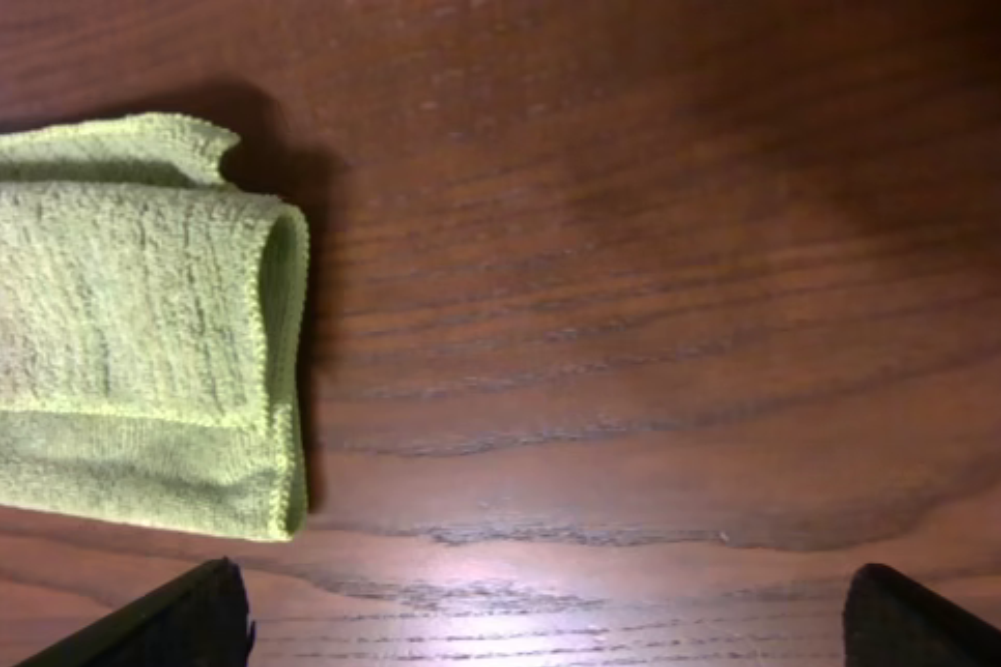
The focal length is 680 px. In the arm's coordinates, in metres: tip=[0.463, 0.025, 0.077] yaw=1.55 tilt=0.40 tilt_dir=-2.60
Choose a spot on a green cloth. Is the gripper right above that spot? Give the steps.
Green cloth: pixel (94, 276)
Where the gripper would land: (610, 474)
Error right in the picture ≈ -0.143 m
Error up in the picture ≈ 0.052 m
Picture right, in the arm's axes = (cos(yaw), sin(yaw)) = (cos(1.55), sin(1.55)) = (0.021, 1.000)
Picture up, in the arm's axes = (-sin(yaw), cos(yaw)) = (-1.000, 0.021)
Move = error right × picture right + error up × picture up = -0.143 × (0.021, 1.000) + 0.052 × (-1.000, 0.021) = (-0.055, -0.142) m
Goal = tip + move = (0.463, 0.025) + (-0.055, -0.142) = (0.408, -0.117) m
Distance to move = √((-0.055)² + (-0.142)²) = 0.152 m
Lined up (within 0.02 m)? 0.152 ≥ 0.02, so no
